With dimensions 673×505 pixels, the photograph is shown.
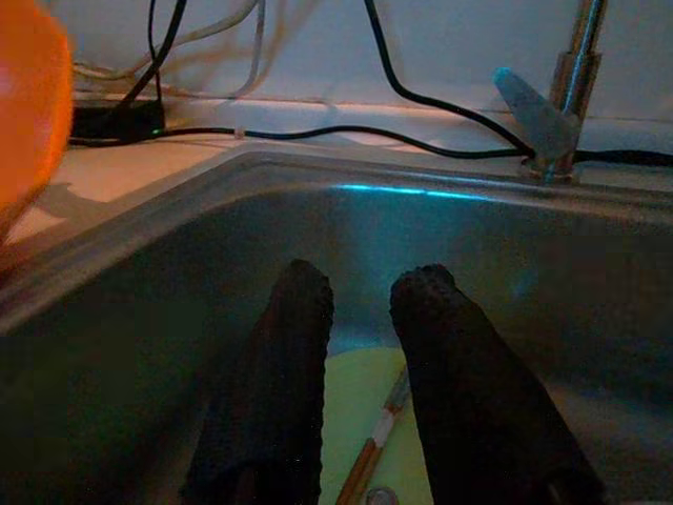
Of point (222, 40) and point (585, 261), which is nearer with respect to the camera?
point (585, 261)

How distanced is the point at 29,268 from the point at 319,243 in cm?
19.5

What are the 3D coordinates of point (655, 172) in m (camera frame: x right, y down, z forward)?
(0.253, -0.061, 0.328)

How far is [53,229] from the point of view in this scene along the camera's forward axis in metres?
0.264

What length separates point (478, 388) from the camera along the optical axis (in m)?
0.063

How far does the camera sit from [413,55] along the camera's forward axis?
0.369 metres

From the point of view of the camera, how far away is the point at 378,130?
15.74 inches

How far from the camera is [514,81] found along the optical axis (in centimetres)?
27.6

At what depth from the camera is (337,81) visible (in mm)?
410

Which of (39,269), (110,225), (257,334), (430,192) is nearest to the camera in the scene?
(257,334)

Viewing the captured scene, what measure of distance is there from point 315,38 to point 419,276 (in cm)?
36.9

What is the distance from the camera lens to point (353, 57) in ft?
1.292

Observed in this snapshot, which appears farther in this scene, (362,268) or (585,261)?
(362,268)

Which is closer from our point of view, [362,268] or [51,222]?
[51,222]

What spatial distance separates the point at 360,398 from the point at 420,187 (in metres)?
0.173

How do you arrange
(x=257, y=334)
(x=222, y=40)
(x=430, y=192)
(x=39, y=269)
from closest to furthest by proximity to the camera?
(x=257, y=334) < (x=39, y=269) < (x=430, y=192) < (x=222, y=40)

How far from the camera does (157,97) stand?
1.548 feet

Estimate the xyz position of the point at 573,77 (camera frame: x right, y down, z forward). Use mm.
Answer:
(166, -120, 289)

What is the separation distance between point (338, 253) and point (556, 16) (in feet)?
0.811

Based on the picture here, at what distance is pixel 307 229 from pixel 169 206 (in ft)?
0.348

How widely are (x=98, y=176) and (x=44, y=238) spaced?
0.404 ft

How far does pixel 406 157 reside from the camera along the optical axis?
376 millimetres

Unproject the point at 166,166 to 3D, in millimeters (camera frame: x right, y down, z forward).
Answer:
(-152, -75, 377)
